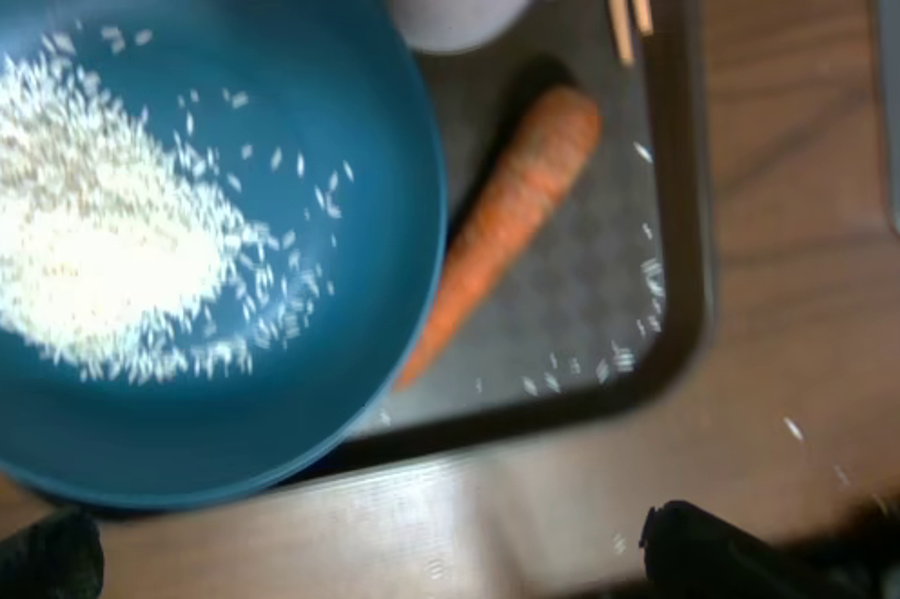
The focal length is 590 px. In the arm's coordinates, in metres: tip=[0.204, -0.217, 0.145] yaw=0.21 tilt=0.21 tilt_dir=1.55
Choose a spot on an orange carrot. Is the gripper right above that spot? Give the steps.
Orange carrot: at (556, 138)
Spot straight below the gripper: (349, 329)
Offset right in the image ≈ 0.070 m
Offset up in the image ≈ 0.069 m
Image right, in the arm's axes = (cos(yaw), sin(yaw)) = (cos(0.21), sin(0.21)) = (0.978, 0.208)
Image up, in the arm's axes = (-sin(yaw), cos(yaw)) = (-0.208, 0.978)
Move = offset right × image right + offset up × image up = 0.070 × (0.978, 0.208) + 0.069 × (-0.208, 0.978) = (0.054, 0.082) m
Goal = tip + move = (0.204, -0.217) + (0.054, 0.082) = (0.258, -0.135) m
Length of the move = √(0.054² + 0.082²) = 0.098 m
Lined up (within 0.02 m)? 0.098 ≥ 0.02, so no
